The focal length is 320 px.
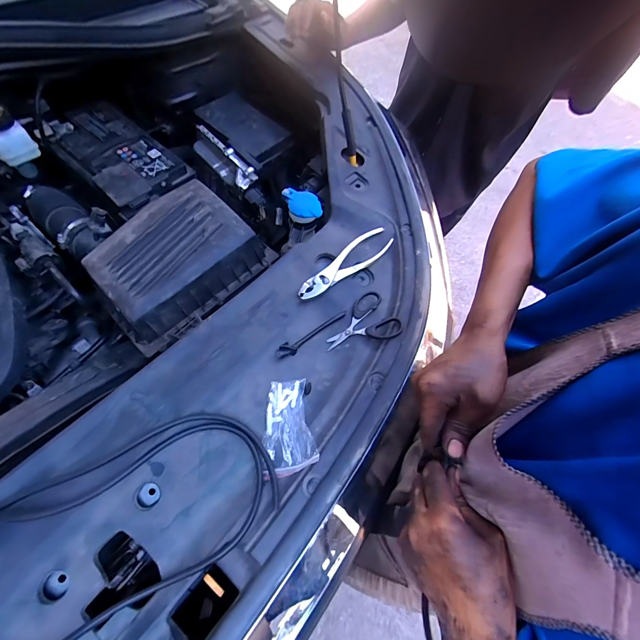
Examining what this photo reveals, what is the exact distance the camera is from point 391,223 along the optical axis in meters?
0.556

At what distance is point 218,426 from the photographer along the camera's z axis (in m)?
0.392

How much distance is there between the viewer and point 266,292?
1.597 feet

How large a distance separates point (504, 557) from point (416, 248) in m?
0.411

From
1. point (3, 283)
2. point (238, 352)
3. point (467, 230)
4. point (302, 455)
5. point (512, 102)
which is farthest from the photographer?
point (467, 230)

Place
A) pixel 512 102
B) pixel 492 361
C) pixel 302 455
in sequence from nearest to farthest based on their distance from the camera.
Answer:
pixel 492 361 → pixel 302 455 → pixel 512 102

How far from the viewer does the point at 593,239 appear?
0.272 m

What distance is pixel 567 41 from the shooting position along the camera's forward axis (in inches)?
20.72

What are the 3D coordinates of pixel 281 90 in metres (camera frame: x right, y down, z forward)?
(-0.084, -0.496, 0.694)

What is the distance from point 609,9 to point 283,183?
64.9 cm

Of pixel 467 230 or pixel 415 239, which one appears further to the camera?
pixel 467 230

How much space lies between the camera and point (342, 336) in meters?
0.466

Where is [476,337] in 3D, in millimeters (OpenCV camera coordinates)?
(149, 16, 306)

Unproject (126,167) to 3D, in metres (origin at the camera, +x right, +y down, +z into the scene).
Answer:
(-0.349, -0.275, 0.578)

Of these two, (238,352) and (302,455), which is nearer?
(302,455)

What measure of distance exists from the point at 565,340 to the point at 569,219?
0.394 feet

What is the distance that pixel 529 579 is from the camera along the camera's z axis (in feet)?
0.727

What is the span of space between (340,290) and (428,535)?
33.2 cm

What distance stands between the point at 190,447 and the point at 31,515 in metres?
0.152

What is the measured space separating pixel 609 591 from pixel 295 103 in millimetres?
836

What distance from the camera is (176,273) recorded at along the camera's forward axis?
0.533m

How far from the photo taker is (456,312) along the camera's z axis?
5.416 ft

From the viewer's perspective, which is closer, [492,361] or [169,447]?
[492,361]
